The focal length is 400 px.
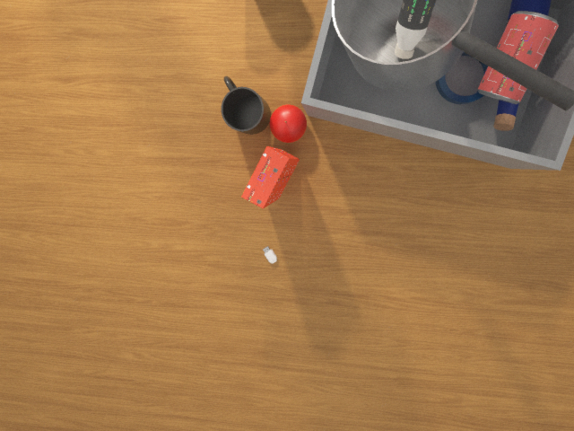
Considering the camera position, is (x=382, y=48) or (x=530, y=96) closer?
(x=382, y=48)

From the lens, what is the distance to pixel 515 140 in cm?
75.3

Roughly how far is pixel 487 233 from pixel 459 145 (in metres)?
0.255

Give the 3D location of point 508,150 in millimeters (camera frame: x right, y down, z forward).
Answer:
(332, -97, 602)

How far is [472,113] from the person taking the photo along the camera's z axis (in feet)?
2.485

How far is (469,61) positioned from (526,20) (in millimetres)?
166

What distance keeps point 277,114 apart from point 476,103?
37.4 cm

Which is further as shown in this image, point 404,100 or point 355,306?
point 355,306

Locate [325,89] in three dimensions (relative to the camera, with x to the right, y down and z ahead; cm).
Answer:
(7.4, -24.5, 78.2)

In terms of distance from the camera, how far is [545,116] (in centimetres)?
66.3

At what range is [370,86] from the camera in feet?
2.532

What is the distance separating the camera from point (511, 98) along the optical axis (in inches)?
24.15

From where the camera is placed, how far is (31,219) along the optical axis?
893 millimetres

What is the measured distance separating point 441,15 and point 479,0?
144mm

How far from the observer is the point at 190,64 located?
80.8 centimetres

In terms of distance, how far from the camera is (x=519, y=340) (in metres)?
0.805

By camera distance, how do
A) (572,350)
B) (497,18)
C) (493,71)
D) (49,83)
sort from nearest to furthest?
(493,71), (497,18), (572,350), (49,83)
